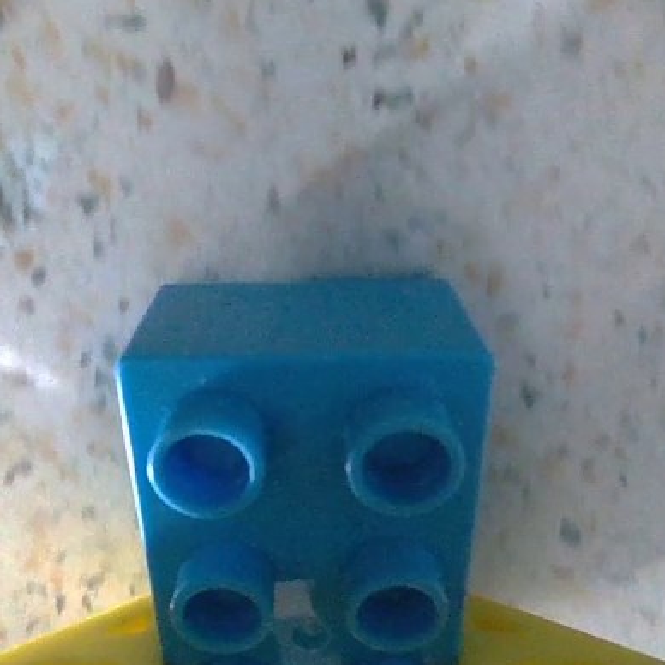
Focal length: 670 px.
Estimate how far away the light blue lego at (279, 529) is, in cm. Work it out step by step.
Actual size ≈ 3.1 cm
Edge pixels: (141, 529), (472, 529)
Size in pixels = 472 − 141 = 331 px
Distance from the camera = focal length × actual size ÷ size in pixels = 670 × 3.1 ÷ 331 = 6.3 cm
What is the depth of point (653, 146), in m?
0.068
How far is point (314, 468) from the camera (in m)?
0.061
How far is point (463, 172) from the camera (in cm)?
6.9
